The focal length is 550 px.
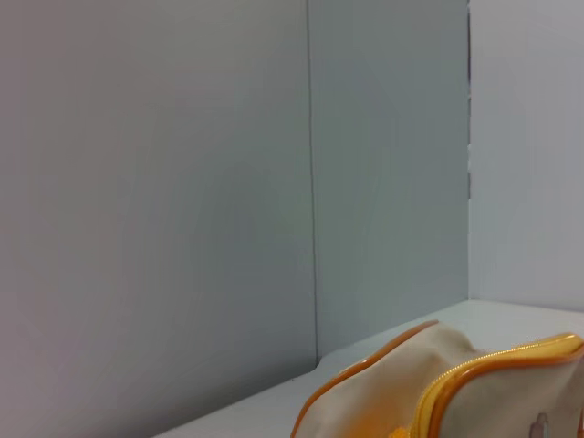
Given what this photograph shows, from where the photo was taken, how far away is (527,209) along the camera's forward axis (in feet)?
2.885

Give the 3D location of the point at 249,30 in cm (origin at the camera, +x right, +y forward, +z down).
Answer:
(-3.7, 56.5, -19.3)

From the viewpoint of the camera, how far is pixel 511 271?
90.2 centimetres

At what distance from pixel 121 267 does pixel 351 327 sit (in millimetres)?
340

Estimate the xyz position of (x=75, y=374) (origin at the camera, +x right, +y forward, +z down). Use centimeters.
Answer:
(-16.3, 43.3, 11.8)

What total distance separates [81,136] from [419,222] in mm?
533

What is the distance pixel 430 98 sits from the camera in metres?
0.840

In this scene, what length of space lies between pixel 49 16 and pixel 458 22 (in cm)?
68.2

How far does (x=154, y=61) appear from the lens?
483mm

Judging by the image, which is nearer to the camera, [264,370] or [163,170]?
[163,170]

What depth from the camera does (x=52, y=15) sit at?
1.369ft

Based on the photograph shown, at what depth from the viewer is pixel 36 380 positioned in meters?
0.412

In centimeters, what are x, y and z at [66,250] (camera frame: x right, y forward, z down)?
(-16.7, 42.7, 2.2)

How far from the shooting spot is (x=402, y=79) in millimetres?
783

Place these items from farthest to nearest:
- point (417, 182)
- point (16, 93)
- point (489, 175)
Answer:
point (489, 175)
point (417, 182)
point (16, 93)

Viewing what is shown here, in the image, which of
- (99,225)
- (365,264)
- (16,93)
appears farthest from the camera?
(365,264)

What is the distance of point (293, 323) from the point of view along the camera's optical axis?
0.619 metres

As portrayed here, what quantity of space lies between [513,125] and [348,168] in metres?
0.350

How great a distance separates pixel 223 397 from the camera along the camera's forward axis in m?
0.541

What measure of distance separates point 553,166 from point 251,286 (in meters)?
0.545

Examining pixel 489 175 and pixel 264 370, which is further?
pixel 489 175

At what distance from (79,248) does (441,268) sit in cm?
60.3

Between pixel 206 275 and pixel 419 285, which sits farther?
pixel 419 285
